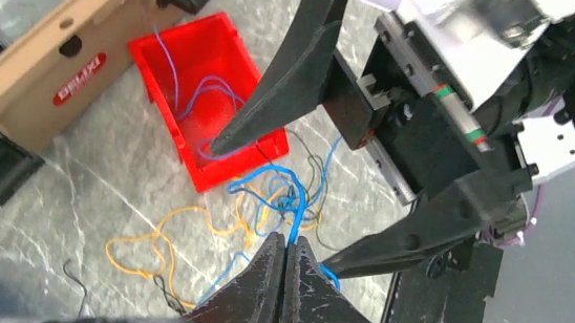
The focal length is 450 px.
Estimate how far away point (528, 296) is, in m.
0.577
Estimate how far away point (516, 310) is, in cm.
56.8
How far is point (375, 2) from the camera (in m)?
0.704
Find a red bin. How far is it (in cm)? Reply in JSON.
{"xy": [206, 93], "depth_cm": 58.1}
